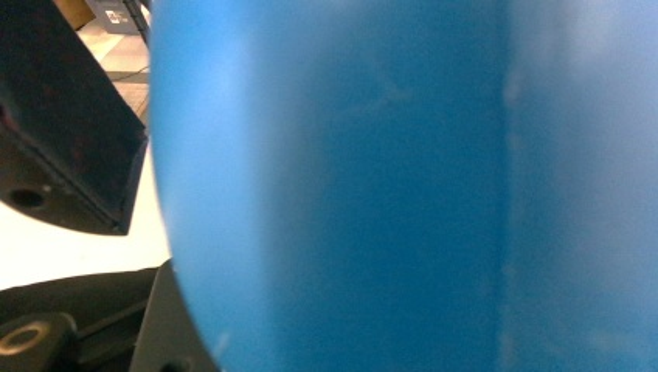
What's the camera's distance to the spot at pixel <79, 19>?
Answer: about 2.07 metres
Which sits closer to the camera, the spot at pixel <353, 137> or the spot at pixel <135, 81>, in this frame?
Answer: the spot at pixel <353, 137>
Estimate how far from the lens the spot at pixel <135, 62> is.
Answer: about 1.87 metres
